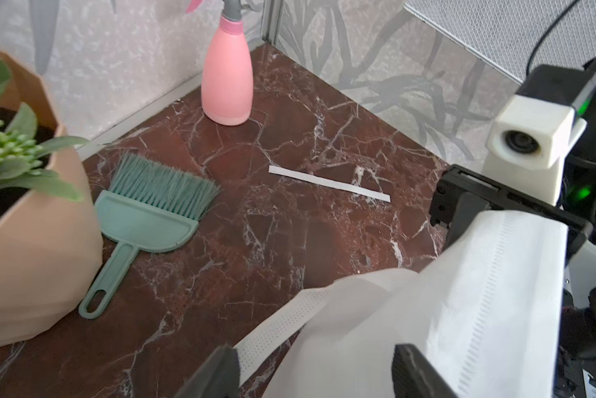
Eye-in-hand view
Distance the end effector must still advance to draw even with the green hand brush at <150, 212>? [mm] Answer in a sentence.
The approach depth from the fingertips to the green hand brush at <150, 212> is about 246 mm.
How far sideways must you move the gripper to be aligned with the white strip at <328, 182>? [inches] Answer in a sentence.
Seen from the wrist camera, the white strip at <328, 182> is offset from the fingertips by 0.9 in right.
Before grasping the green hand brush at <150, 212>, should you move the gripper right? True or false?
False
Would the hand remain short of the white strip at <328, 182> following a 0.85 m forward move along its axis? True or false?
False
